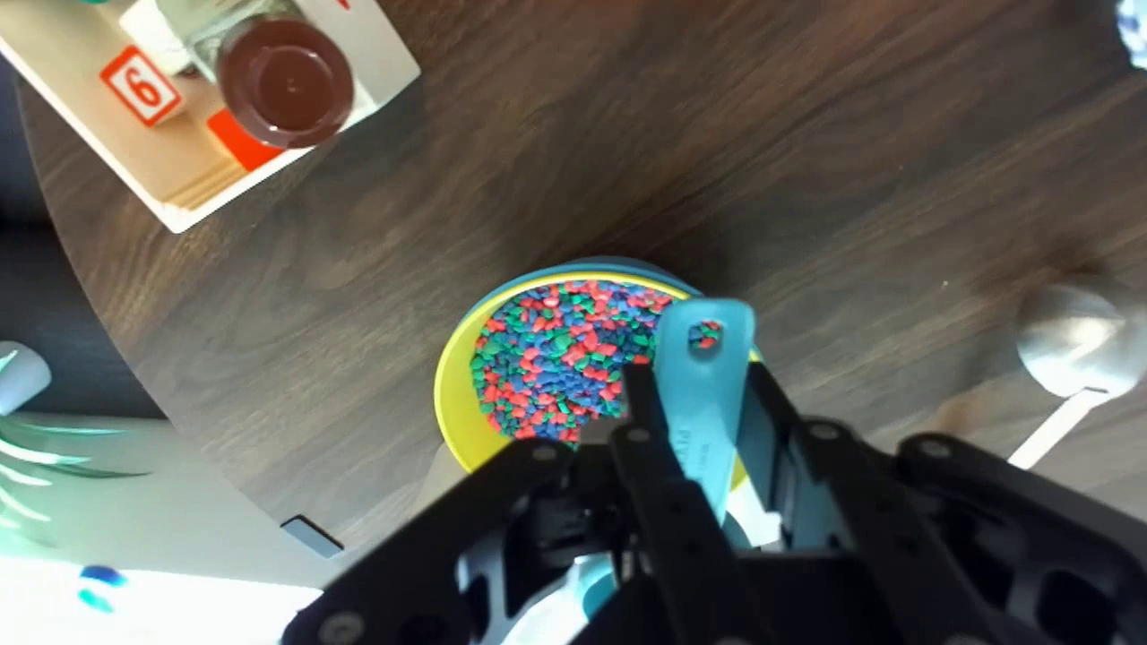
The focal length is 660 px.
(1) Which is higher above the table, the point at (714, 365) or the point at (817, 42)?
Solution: the point at (714, 365)
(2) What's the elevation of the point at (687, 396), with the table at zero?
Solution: 20.4 cm
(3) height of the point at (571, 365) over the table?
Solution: 5.2 cm
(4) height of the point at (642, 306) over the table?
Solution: 5.2 cm
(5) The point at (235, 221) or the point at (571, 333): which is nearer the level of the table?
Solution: the point at (235, 221)
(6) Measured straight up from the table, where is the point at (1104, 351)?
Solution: 4.9 cm
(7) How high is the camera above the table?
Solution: 32.7 cm
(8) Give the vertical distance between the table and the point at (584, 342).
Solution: 5.1 cm
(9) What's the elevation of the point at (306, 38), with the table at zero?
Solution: 9.9 cm
